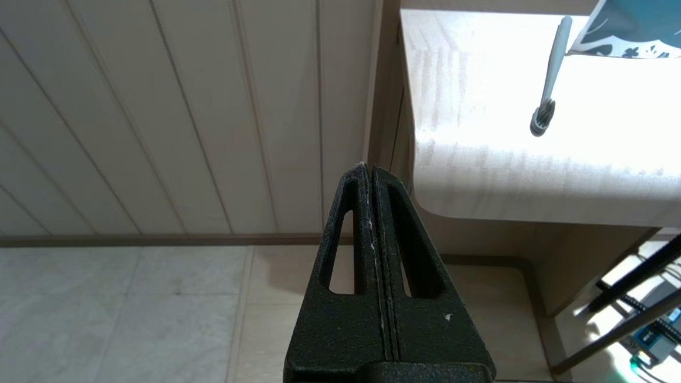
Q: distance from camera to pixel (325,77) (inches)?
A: about 25.6 in
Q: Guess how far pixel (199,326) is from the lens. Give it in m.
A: about 1.006 m
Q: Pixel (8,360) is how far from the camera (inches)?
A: about 38.3 in
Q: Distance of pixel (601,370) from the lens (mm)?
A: about 896 mm
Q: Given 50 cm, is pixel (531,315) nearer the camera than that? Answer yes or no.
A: no
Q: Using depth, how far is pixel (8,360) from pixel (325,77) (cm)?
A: about 110.0 cm
